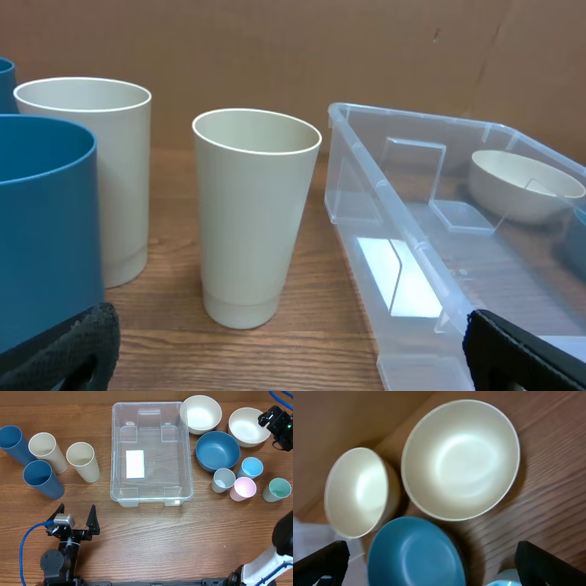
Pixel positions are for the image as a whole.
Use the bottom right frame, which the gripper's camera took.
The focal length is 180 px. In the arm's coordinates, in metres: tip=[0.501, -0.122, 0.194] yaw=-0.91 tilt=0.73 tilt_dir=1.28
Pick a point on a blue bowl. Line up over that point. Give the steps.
Blue bowl: pixel (414, 552)
Spot straight below the gripper: (490, 525)
Error right in the picture ≈ -0.133 m
Error up in the picture ≈ -0.052 m
Picture right, in the arm's axes = (cos(yaw), sin(yaw)) = (cos(-0.91), sin(-0.91)) = (0.614, -0.790)
Picture up, in the arm's axes = (-sin(yaw), cos(yaw)) = (0.790, 0.614)
Move = error right × picture right + error up × picture up = -0.133 × (0.614, -0.790) + (-0.052) × (0.790, 0.614) = (-0.123, 0.073) m
Target = tip + move = (0.501, -0.122) + (-0.123, 0.073) = (0.378, -0.049) m
Length of the move = √((-0.123)² + 0.073²) = 0.143 m
Lined up before the move (within 0.02 m)? 0.143 ≥ 0.02, so no
